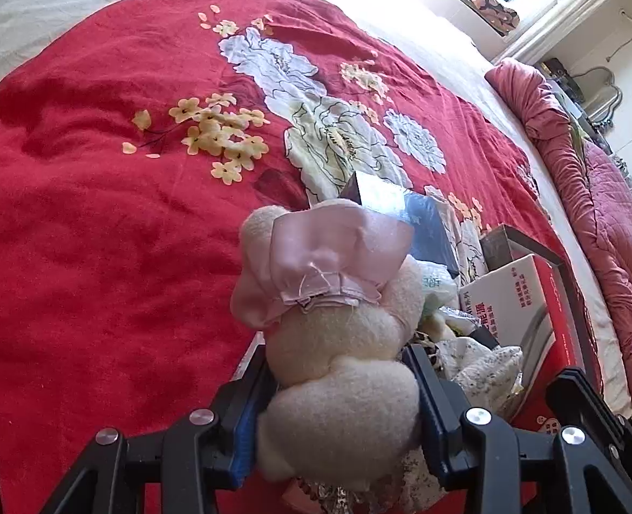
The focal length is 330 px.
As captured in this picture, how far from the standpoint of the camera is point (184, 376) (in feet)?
0.53

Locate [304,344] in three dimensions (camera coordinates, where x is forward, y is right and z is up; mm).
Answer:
(92, -3, -25)

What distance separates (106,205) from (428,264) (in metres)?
0.20

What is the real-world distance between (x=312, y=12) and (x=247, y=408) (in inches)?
22.71

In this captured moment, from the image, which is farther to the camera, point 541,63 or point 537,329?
point 541,63

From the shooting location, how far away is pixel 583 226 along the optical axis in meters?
0.70

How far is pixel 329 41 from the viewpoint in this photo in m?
0.43

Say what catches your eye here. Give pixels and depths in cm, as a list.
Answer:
- red floral bedspread (75,213): 15.8 cm
- pink satin dress (339,249): 10.5 cm

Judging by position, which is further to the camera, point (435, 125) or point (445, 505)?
point (435, 125)

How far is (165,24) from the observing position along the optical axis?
10.73 inches

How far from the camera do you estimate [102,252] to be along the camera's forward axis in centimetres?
16.2

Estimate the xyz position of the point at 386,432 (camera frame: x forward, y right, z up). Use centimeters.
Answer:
(7.5, 1.7, -4.5)

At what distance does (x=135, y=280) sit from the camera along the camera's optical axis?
17.0 centimetres

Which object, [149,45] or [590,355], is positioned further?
[590,355]

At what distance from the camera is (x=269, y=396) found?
0.313 feet

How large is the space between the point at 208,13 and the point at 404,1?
1.21 m

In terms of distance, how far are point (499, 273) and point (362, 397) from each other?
0.24 m

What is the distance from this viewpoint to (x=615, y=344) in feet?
1.83
